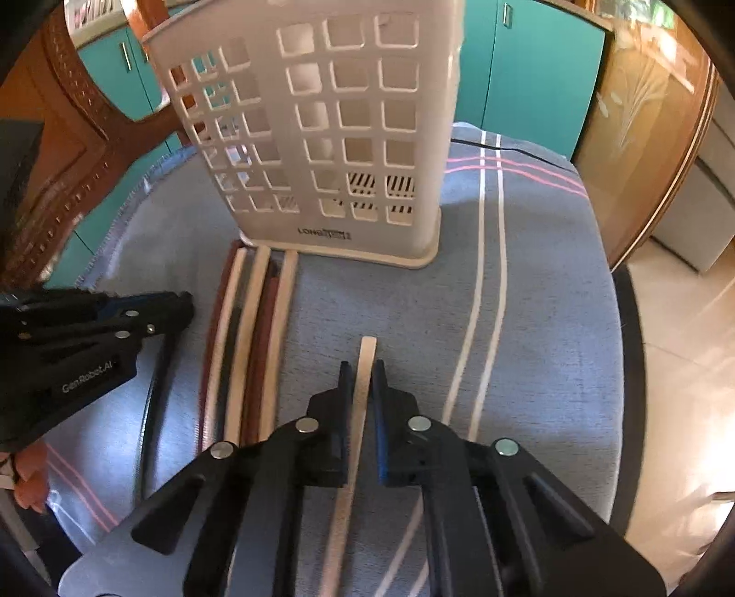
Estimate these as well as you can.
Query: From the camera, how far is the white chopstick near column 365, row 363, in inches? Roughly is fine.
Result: 5 in.
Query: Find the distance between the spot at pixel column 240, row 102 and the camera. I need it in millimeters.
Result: 93 mm.
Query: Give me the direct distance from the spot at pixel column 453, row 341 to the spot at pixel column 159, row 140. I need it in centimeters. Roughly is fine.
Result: 31 cm.
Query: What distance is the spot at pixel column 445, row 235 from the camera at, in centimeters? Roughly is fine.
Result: 17 cm.
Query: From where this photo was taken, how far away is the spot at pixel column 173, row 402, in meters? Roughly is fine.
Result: 0.13 m.
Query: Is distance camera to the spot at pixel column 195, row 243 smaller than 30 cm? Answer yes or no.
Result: Yes.
